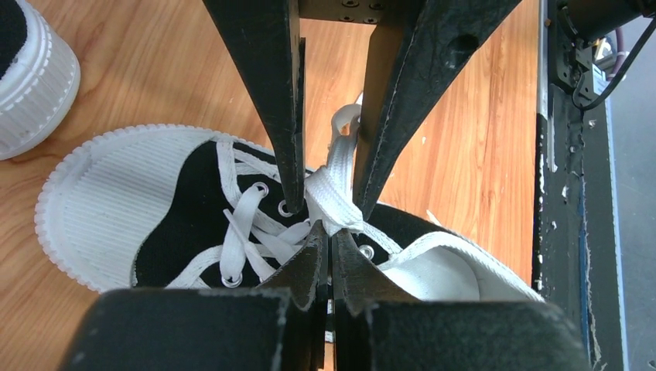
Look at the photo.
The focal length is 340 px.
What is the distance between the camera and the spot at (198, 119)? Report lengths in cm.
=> 19.9 cm
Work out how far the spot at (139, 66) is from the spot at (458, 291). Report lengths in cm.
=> 23.3 cm
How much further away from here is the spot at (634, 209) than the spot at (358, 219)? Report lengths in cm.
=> 27.0 cm
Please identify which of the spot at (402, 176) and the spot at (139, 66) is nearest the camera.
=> the spot at (139, 66)
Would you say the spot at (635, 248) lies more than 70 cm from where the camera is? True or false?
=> false
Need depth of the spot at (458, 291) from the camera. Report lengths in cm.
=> 20.6 cm
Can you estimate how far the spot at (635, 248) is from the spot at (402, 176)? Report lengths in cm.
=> 32.3 cm
